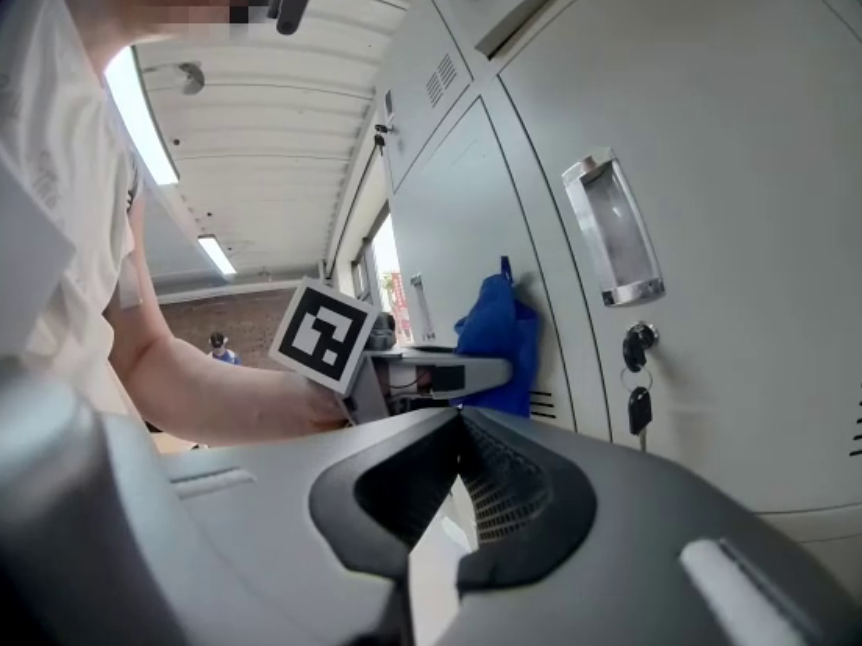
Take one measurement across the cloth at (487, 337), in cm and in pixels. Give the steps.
Real span ~ 6.9 cm
Opposite edges: (458, 337), (537, 337)
Apparent span = 537 - 458 = 79 px
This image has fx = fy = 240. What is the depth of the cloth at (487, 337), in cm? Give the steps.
Distance from the camera = focal length * real span / apparent span = 240 * 6.9 / 79 = 21.0 cm
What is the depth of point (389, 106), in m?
0.426
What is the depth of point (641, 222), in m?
0.123
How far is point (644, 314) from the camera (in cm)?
12.7
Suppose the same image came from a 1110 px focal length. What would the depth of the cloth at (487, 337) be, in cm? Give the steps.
Distance from the camera = focal length * real span / apparent span = 1110 * 6.9 / 79 = 96.9 cm
